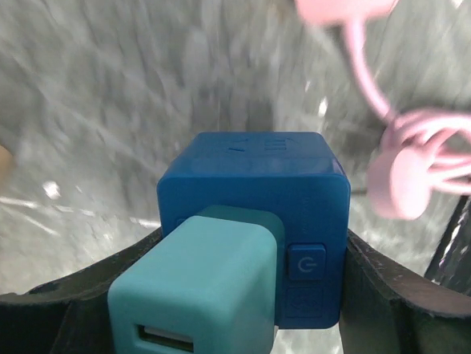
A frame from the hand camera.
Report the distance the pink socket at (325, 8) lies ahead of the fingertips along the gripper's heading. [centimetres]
About 7.0 centimetres along the axis.
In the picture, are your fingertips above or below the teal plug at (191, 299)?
The fingertips appear above the teal plug at (191, 299) in the picture.
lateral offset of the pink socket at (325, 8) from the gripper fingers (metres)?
0.026 metres right.
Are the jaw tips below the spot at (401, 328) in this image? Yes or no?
No.
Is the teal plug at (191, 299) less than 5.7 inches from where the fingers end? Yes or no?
yes
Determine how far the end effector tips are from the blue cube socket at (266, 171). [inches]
Something like 2.0 inches.
